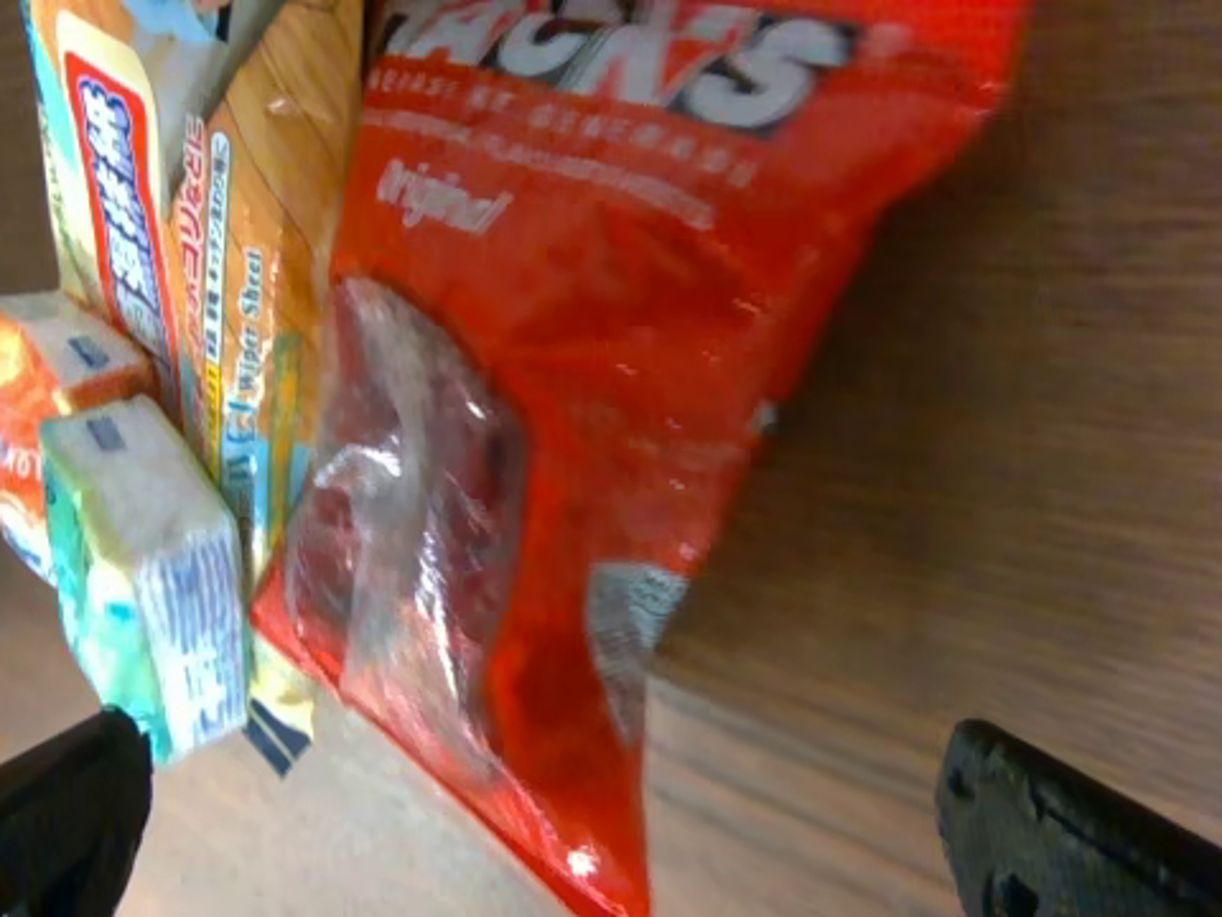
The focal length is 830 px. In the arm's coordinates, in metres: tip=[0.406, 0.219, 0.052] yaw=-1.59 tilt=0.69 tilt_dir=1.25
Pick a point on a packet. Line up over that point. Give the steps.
Packet: pixel (635, 164)
Spot straight below the gripper: (756, 601)
Error right in the picture ≈ -0.005 m
Error up in the picture ≈ 0.067 m
Picture right, in the arm's axes = (cos(yaw), sin(yaw)) = (cos(-1.59), sin(-1.59)) = (-0.019, -1.000)
Picture up, in the arm's axes = (-sin(yaw), cos(yaw)) = (1.000, -0.019)
Move = error right * picture right + error up * picture up = -0.005 * (-0.019, -1.000) + 0.067 * (1.000, -0.019) = (0.067, 0.004) m
Target = tip + move = (0.406, 0.219) + (0.067, 0.004) = (0.473, 0.223) m
Length of the move = sqrt(0.067^2 + 0.004^2) = 0.067 m
Lined up already (within 0.02 m)? 0.067 >= 0.02, so no
